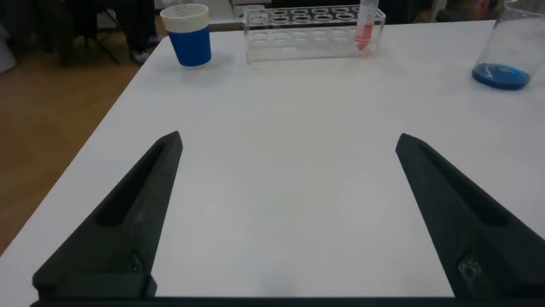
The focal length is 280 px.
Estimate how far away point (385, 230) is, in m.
0.246
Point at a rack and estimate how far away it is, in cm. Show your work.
Position in the image: (312, 32)
Edge pixels: (245, 35), (381, 30)
Span in pixels = √((381 − 245)² + (35 − 30)²) = 136 px
Actual span ≈ 23.6 cm
Depth = focal length × actual span / span in pixels = 280 × 23.6 / 136 = 48.6 cm
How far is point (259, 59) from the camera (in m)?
0.504
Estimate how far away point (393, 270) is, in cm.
21.9
